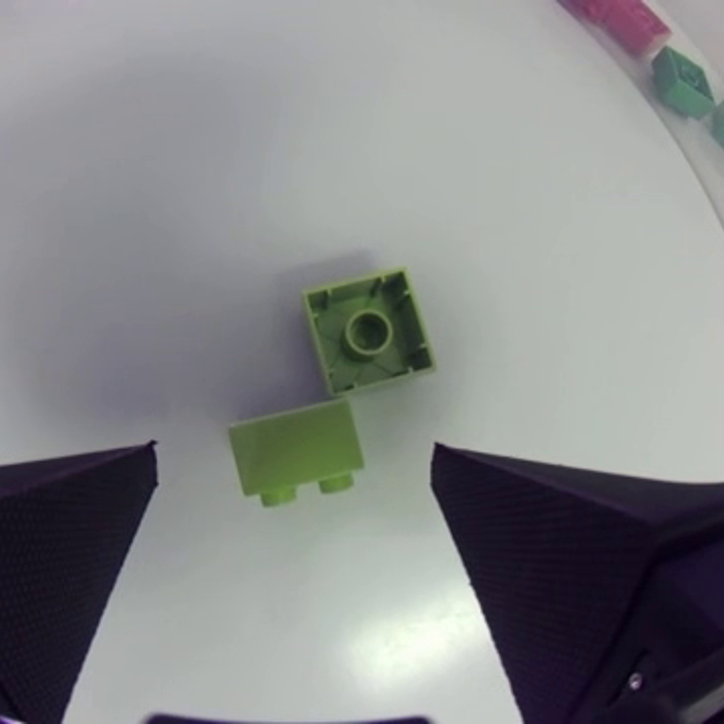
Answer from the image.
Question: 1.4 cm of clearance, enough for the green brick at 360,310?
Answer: No.

